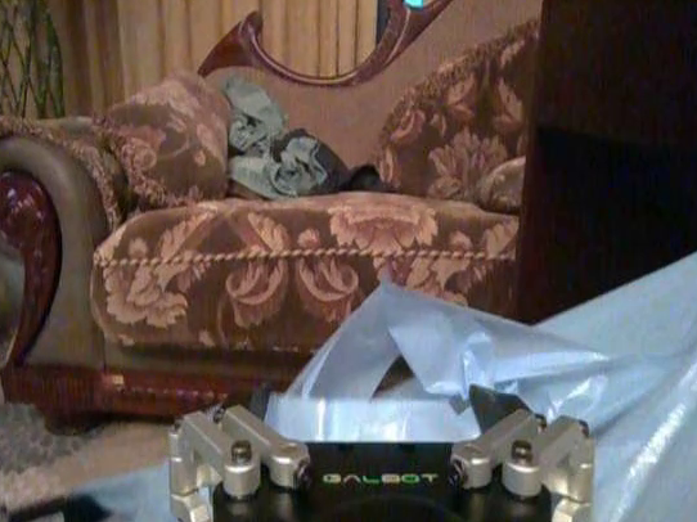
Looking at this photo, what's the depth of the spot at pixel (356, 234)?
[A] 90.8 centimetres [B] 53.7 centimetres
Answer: A
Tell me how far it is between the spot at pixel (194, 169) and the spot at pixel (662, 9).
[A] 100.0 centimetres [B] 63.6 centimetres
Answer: A
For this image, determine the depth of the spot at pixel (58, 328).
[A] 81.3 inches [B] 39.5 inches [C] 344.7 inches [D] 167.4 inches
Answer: B
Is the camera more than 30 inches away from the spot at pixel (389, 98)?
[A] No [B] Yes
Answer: B
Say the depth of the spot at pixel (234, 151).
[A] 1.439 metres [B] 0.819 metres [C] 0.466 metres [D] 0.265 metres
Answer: A
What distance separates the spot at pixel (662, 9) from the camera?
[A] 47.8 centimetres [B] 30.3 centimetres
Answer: B
